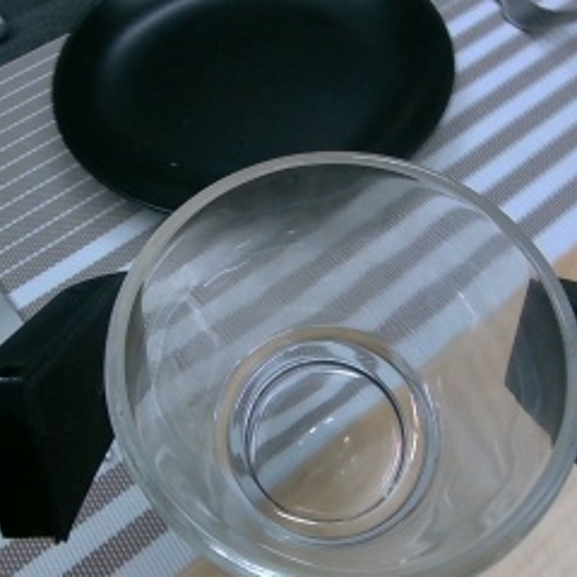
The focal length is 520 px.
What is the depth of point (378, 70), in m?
0.288
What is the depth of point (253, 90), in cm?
29.1
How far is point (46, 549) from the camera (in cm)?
20.1
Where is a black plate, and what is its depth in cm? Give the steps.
Location: (207, 87)
Edges: (54, 104), (445, 104)
Apparent span = 445 - 54 = 391 px
Physical span: about 20.1 cm
Distance from the camera = focal length * physical span / apparent span = 520 * 20.1 / 391 = 26.7 cm
